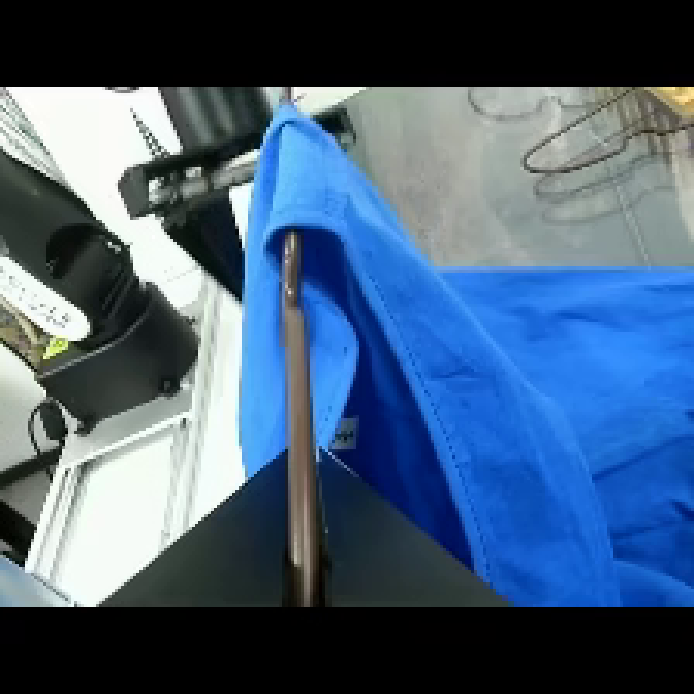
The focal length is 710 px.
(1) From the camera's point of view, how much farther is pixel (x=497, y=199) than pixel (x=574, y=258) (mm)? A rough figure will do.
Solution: ~112 millimetres
